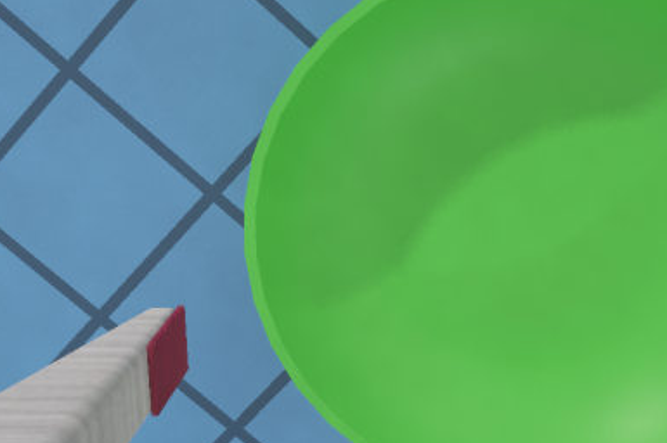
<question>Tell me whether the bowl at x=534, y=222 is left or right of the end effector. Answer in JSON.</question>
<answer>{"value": "right"}</answer>
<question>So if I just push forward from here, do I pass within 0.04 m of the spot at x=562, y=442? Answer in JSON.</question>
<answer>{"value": false}</answer>
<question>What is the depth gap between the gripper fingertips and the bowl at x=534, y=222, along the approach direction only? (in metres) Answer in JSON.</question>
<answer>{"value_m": 0.118}</answer>
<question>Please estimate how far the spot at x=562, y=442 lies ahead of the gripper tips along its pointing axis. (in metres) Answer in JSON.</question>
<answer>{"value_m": 0.103}</answer>
